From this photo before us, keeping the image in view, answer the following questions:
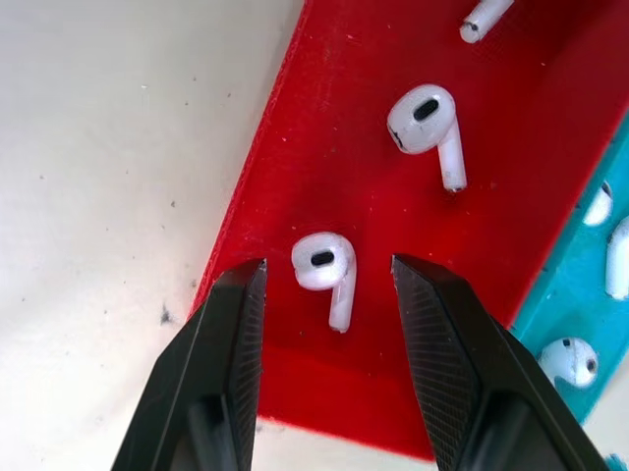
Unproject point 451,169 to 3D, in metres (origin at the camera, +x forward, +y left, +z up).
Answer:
(0.114, -0.042, 0.019)

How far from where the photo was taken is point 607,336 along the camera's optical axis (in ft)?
0.47

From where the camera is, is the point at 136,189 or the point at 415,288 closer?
the point at 415,288

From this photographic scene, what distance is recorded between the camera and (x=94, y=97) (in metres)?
0.11

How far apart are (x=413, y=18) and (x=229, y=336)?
0.339ft

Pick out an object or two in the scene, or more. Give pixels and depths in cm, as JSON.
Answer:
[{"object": "low red plastic tray", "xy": [324, 177], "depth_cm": 12.0}]

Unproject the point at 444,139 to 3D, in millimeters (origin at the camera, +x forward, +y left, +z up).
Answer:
(111, -39, 27)

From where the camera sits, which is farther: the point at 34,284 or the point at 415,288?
the point at 34,284

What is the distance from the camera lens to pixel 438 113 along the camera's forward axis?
0.10 m

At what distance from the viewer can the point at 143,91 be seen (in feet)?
0.36

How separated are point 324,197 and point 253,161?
2.5 centimetres

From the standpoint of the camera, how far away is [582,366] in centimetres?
12.8

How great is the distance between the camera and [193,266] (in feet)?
0.40

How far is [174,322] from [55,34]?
89 millimetres

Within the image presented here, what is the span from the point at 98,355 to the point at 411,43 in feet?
0.45

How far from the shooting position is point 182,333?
6.7 cm

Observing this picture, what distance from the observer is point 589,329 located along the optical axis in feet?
0.47
